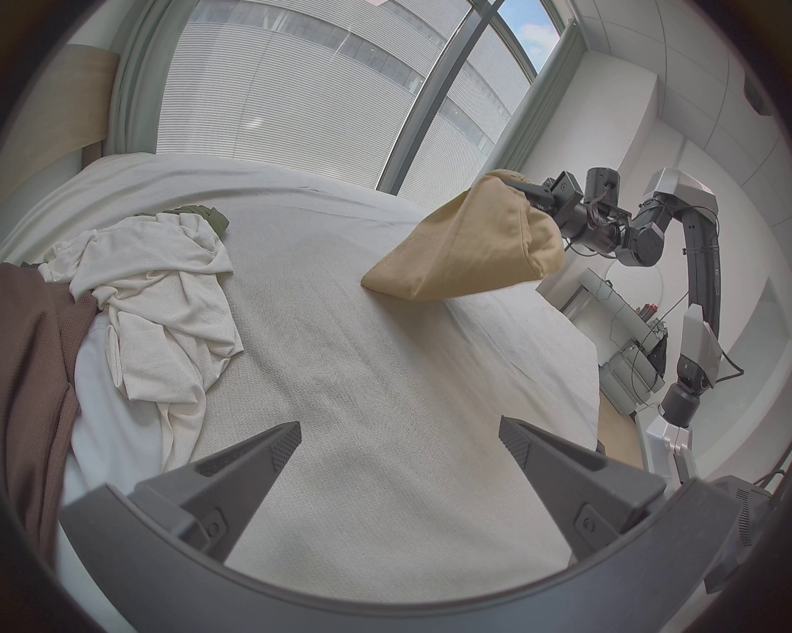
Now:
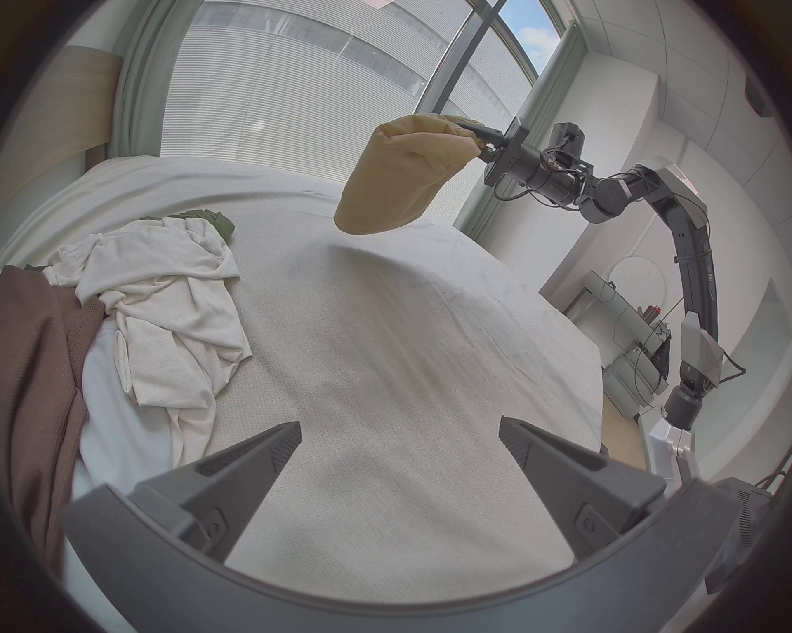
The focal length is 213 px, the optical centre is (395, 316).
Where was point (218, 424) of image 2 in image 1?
[208, 419]
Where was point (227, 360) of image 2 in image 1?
[218, 355]
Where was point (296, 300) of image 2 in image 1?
[289, 295]
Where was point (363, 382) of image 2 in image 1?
[356, 378]
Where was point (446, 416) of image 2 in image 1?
[441, 412]
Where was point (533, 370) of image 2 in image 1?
[529, 367]
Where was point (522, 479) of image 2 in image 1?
[518, 476]
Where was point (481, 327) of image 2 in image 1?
[477, 324]
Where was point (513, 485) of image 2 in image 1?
[509, 483]
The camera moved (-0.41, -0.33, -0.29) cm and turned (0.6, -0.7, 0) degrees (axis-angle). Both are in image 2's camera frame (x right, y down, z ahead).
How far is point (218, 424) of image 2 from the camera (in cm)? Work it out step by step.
In image 1: (208, 419)
Lens distortion: too large to triangulate
Depth ≈ 11.8 cm
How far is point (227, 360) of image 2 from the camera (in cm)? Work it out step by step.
In image 1: (218, 355)
Lens distortion: too large to triangulate
Depth ≈ 15.1 cm
